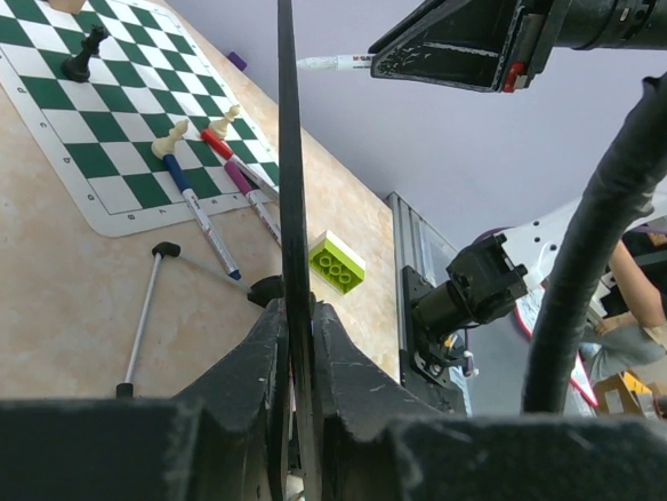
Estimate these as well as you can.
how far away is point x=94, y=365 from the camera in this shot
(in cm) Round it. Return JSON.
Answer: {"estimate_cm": 30}
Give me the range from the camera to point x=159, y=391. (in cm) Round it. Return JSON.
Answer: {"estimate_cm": 33}
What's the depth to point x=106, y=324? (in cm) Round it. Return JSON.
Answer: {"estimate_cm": 33}
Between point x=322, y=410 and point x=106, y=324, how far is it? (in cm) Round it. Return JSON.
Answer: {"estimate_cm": 30}
